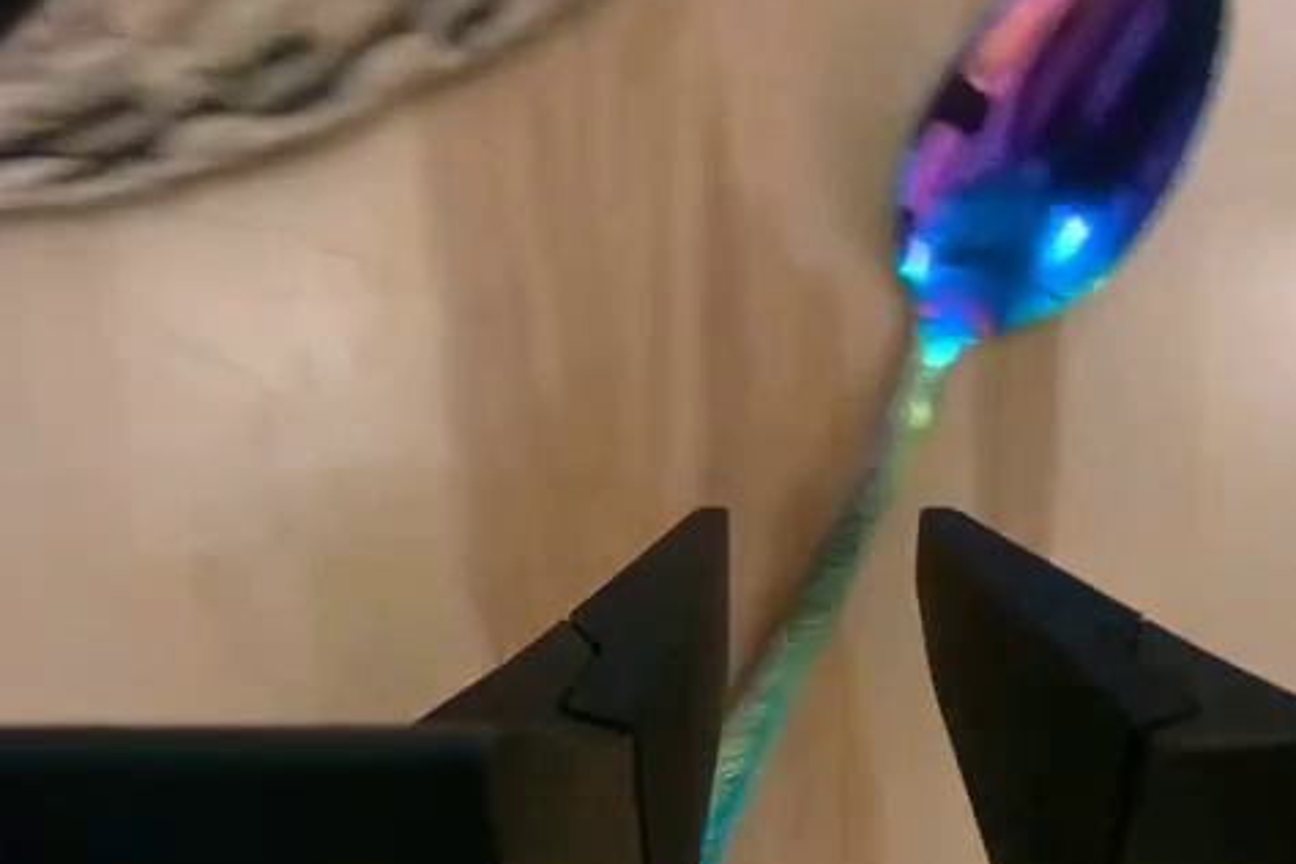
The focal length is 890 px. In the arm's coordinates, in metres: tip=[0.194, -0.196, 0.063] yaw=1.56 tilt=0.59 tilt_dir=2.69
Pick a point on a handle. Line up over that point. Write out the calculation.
Handle: at (862, 509)
Spot straight below the gripper: (744, 556)
Gap right in the picture ≈ 0.020 m
Gap up in the picture ≈ 0.008 m
Picture right, in the arm's axes = (cos(yaw), sin(yaw)) = (cos(1.56), sin(1.56)) = (0.011, 1.000)
Picture up, in the arm's axes = (-sin(yaw), cos(yaw)) = (-1.000, 0.011)
Move = gap right × picture right + gap up × picture up = 0.020 × (0.011, 1.000) + 0.008 × (-1.000, 0.011) = (-0.008, 0.020) m
New position = tip + move = (0.194, -0.196) + (-0.008, 0.020) = (0.186, -0.176) m
Distance to move = √((-0.008)² + 0.020²) = 0.022 m
Lined up already (within 0.02 m)? 0.022 ≥ 0.02, so no
